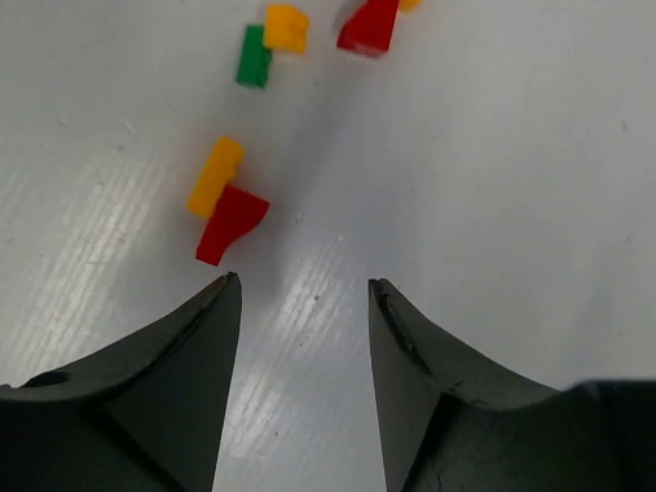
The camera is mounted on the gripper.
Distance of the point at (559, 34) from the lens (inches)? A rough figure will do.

About 9 inches.

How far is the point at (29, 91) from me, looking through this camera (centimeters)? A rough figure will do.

About 19 centimeters.

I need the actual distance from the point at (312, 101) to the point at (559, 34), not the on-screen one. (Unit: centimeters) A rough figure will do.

About 13 centimeters.

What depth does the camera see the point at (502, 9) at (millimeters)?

About 231 millimeters.

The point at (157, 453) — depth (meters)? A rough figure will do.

About 0.08 meters.

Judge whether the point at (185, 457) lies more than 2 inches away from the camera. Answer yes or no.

Yes.

